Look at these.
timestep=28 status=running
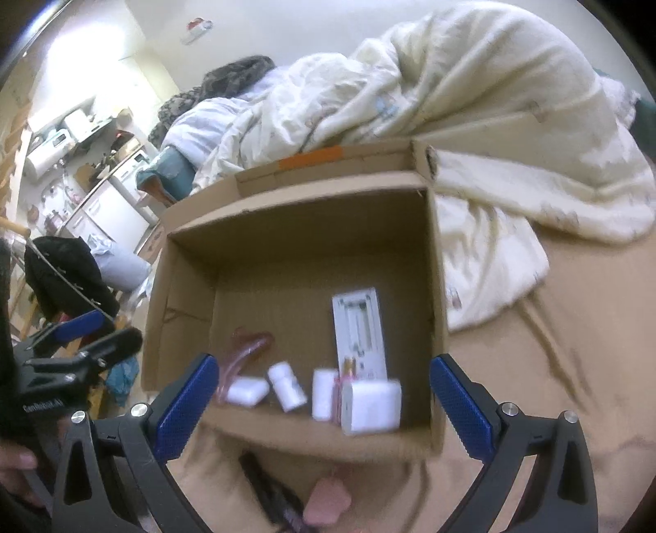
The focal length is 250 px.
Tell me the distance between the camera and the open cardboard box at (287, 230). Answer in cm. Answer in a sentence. The open cardboard box at (287, 230) sits 23.9 centimetres from the camera.
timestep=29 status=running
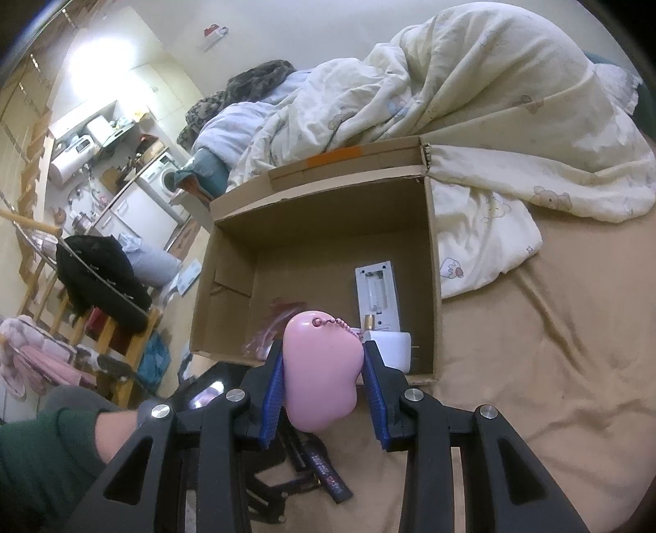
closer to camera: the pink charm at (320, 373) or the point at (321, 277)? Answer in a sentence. Between the pink charm at (320, 373) and the point at (321, 277), the one that comes first in depth is the pink charm at (320, 373).
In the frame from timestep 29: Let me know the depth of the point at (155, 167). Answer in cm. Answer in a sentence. The point at (155, 167) appears at a camera distance of 216.5 centimetres.
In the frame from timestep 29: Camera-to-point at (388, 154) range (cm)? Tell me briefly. The point at (388, 154) is at a depth of 36.4 centimetres.
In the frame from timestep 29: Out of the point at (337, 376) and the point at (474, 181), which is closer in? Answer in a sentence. Of the point at (337, 376) and the point at (474, 181), the one in front from the camera's view is the point at (337, 376).
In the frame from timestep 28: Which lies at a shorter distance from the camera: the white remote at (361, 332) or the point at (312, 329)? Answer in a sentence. Between the white remote at (361, 332) and the point at (312, 329), the lens is nearest to the white remote at (361, 332).
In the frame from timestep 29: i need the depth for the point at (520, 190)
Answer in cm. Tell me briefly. The depth of the point at (520, 190) is 24.7 centimetres.
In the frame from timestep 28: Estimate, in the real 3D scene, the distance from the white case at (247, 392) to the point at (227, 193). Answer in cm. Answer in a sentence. The direct distance between the white case at (247, 392) and the point at (227, 193) works out to 29.9 centimetres.
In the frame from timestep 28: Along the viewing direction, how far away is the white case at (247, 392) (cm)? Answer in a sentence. The camera sees the white case at (247, 392) at a depth of 23.4 centimetres.
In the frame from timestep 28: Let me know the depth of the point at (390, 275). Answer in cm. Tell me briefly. The point at (390, 275) is at a depth of 25.8 centimetres.
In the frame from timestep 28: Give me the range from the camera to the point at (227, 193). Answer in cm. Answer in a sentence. The picture puts the point at (227, 193) at a depth of 36.5 centimetres.
